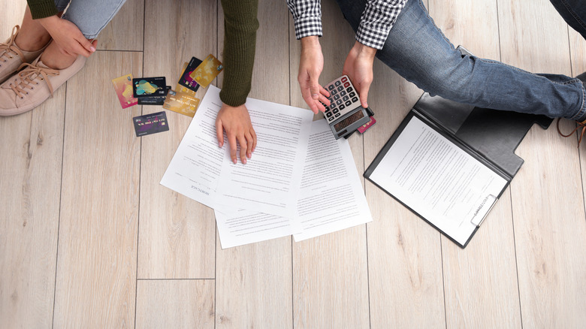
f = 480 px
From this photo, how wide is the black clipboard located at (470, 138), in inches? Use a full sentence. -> The real-world width of the black clipboard located at (470, 138) is close to 14 in.
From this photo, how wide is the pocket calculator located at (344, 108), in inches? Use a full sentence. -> The real-world width of the pocket calculator located at (344, 108) is close to 4 in.
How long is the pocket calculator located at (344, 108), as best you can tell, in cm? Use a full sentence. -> Measured along its longest side, the pocket calculator located at (344, 108) is about 14 cm.
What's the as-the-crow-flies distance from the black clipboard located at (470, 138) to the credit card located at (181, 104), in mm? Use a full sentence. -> distance from the black clipboard located at (470, 138) to the credit card located at (181, 104) is roughly 766 mm
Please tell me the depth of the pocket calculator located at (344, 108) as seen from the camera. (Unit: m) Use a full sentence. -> Relative to the camera, the pocket calculator located at (344, 108) sits at a depth of 1.20 m.
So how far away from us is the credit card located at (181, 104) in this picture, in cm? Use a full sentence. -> The credit card located at (181, 104) lies at roughly 126 cm from the camera.
